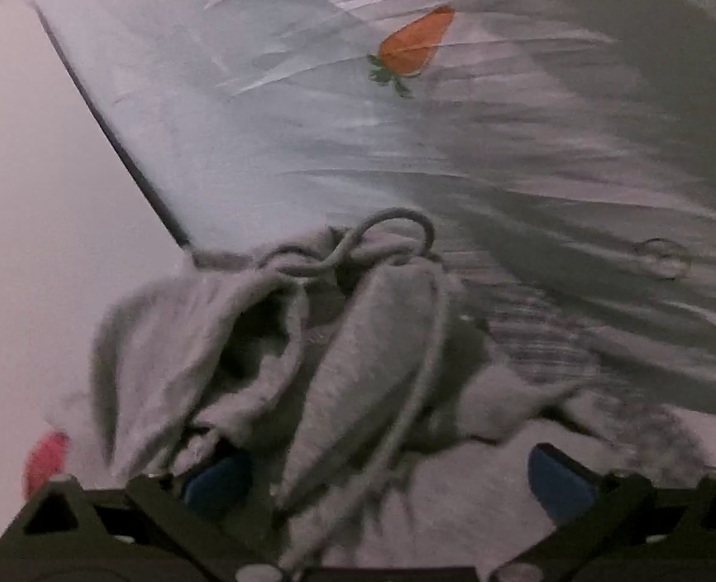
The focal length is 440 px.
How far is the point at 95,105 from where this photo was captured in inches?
12.89

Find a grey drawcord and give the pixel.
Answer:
(430,353)

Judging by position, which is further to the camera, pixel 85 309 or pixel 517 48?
pixel 85 309

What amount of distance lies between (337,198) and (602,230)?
19.1 centimetres

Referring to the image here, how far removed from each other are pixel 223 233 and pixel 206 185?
45mm

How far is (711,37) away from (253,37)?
0.927 ft

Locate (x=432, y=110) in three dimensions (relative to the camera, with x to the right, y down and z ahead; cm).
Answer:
(4.3, -11.0, 25.2)

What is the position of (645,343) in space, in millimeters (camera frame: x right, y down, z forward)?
(193, 31, 255)

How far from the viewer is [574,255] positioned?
10.01 inches

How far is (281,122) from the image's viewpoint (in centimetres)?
31.7

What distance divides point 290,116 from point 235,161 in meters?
0.06

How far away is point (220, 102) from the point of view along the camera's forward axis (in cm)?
32.1

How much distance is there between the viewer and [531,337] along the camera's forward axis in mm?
255

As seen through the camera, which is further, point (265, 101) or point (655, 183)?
point (265, 101)

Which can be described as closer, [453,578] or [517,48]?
[453,578]

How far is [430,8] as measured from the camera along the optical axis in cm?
21.1

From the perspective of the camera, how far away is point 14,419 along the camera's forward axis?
0.28m

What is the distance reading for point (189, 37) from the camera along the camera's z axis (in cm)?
29.4
